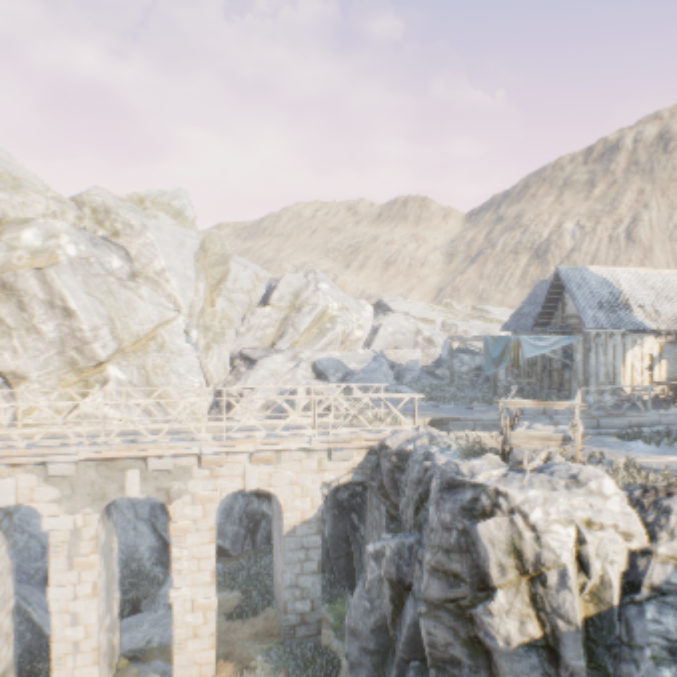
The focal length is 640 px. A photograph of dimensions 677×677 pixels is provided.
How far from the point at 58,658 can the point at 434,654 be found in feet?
35.1

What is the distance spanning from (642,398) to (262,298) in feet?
82.1

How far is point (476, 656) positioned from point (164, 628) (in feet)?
46.0

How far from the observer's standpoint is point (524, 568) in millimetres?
10683

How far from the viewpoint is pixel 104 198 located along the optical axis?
39.7 metres

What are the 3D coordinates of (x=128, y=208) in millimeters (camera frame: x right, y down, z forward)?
(-12196, -7607, 40264)

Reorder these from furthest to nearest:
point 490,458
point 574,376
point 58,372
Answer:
point 58,372, point 574,376, point 490,458

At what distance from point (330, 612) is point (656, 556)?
1400 centimetres

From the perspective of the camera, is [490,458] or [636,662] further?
[490,458]

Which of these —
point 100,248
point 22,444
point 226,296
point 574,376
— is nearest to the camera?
point 22,444

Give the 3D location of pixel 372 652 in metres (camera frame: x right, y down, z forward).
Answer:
(0.90, 7.73, 15.39)

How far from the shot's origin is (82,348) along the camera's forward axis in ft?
108

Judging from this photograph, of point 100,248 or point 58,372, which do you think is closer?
point 58,372

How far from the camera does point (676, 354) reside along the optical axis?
93.2 ft

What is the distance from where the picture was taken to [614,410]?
2537cm

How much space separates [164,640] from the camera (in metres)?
21.4

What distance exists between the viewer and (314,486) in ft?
61.3

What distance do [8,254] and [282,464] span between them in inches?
865

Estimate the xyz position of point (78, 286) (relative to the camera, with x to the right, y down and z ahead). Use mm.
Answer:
(-12731, -2479, 33956)

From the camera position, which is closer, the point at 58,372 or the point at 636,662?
the point at 636,662

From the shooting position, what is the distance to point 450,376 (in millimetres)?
37325

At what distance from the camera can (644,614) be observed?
9.24 meters

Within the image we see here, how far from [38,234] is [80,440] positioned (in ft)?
67.4
